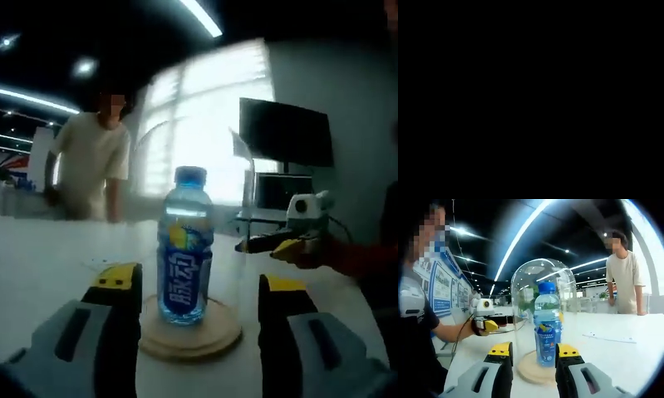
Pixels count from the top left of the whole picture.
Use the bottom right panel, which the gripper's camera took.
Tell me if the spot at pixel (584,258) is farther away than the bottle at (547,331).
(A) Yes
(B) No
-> (A)
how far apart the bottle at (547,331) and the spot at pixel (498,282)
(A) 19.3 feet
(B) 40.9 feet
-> (A)
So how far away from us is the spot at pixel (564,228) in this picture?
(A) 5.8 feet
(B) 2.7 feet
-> (A)
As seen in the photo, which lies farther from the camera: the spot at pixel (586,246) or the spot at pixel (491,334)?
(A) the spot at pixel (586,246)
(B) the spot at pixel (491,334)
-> (A)
